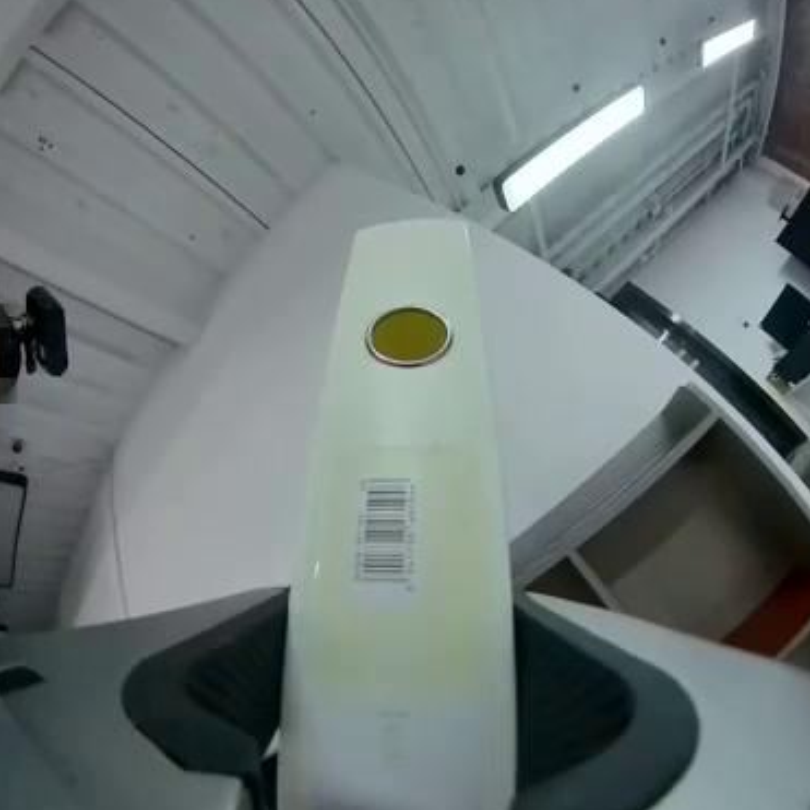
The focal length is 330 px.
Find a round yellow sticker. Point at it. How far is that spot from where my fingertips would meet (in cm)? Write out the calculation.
Where the fingertips would meet: pixel (390, 587), depth ≈ 10.7 cm
Round yellow sticker: pixel (411, 335), depth ≈ 11.0 cm
Forward = object depth - fingertip depth = 11.0 - 10.7 = 0.3 cm
Right of the fingertips ≈ 0.7 cm
Down from the fingertips ≈ -8.6 cm
Distance = sqrt(forward^2 + right^2 + down^2) = sqrt(0.3^2 + 0.7^2 + (-8.6)^2) = 8.6 cm
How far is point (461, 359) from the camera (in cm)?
10.5
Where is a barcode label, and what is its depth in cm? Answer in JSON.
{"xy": [387, 529], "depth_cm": 8.9}
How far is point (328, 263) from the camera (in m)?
0.988
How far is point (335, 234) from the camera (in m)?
1.028
